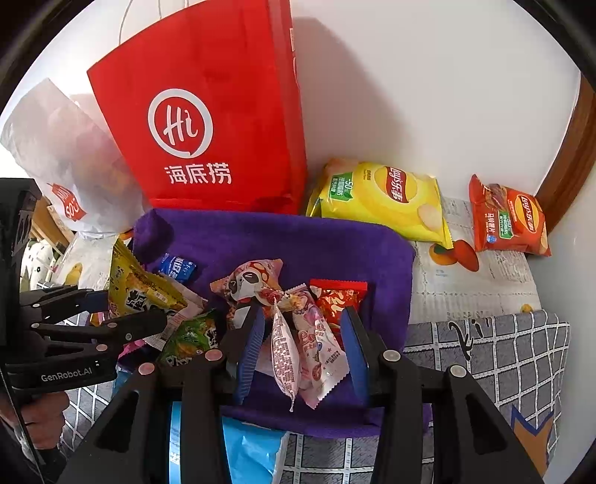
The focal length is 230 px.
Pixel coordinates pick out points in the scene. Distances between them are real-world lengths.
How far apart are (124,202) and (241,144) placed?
9.24 inches

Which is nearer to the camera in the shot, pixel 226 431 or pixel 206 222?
pixel 226 431

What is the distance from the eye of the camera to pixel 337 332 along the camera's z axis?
0.182 m

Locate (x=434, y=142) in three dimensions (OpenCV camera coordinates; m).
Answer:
(0.187, -0.156, 0.258)

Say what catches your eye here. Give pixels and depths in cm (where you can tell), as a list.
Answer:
- blue pack [253, 446]: 10.6 cm
- red packet [339, 297]: 20.6 cm
- red crisp bag [508, 219]
- yellow crisp bag [384, 201]: 25.6 cm
- pink candy packet [312, 346]: 15.4 cm
- green packet [192, 335]: 15.7 cm

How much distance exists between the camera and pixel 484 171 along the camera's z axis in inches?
10.56

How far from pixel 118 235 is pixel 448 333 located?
500mm

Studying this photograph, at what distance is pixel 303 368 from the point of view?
5.66 inches

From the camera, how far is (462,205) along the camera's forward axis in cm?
31.0

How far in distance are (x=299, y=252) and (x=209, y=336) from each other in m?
0.136

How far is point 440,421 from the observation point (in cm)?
5.0

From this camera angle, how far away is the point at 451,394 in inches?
2.06

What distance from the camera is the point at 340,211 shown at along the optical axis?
25.6 centimetres

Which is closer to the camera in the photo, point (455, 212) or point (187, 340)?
point (187, 340)

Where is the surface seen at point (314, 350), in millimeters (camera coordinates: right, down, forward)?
(9, 68, 150)

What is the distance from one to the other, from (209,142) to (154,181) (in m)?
0.120

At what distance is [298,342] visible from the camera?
161 mm

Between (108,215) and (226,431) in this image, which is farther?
(108,215)
